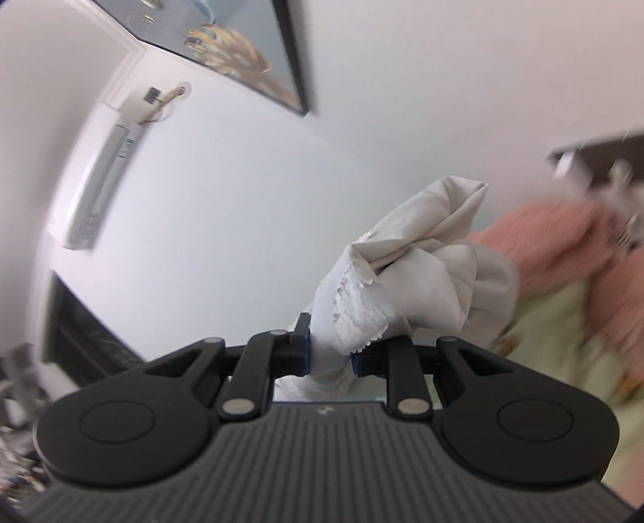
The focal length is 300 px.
Query: distance camera the surface at column 120, row 36
Measure in mm.
Result: around 1108 mm
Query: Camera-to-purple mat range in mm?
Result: not found
Query: What's the range from the camera to the white air conditioner in mm?
Result: around 1256 mm
